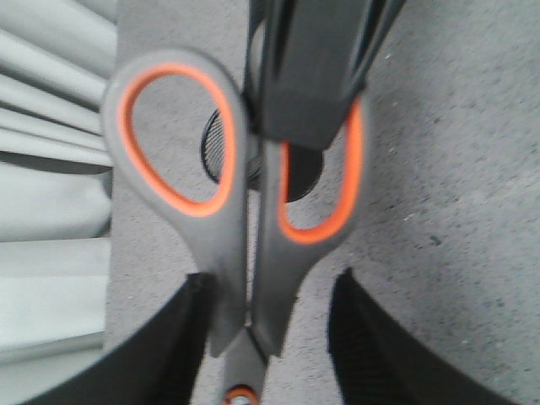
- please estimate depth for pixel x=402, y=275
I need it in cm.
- 36.3 cm
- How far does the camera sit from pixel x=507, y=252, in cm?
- 32.4 cm
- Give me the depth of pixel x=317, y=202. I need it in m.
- 0.425 m
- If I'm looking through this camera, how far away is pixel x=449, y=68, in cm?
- 38.2 cm
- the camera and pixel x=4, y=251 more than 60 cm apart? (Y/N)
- N
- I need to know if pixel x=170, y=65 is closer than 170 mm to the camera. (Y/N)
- Y
